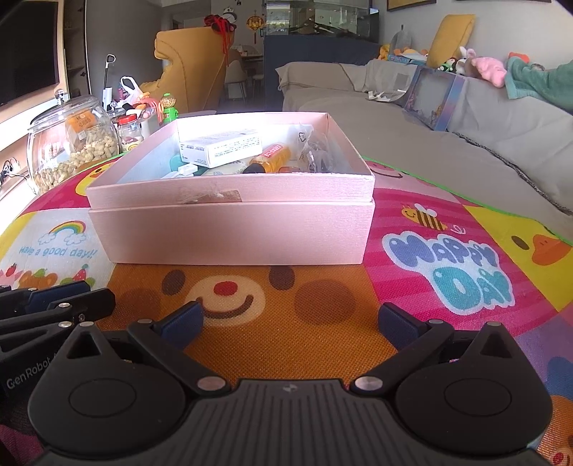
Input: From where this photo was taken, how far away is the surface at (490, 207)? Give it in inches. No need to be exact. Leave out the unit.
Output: 12
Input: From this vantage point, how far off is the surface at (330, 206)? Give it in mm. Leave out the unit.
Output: 158
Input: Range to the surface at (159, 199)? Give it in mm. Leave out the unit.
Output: 154
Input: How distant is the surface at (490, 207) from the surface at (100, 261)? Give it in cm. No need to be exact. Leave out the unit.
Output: 48
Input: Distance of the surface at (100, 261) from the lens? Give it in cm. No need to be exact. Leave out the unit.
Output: 19
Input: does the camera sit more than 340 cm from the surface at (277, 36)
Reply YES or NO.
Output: NO.
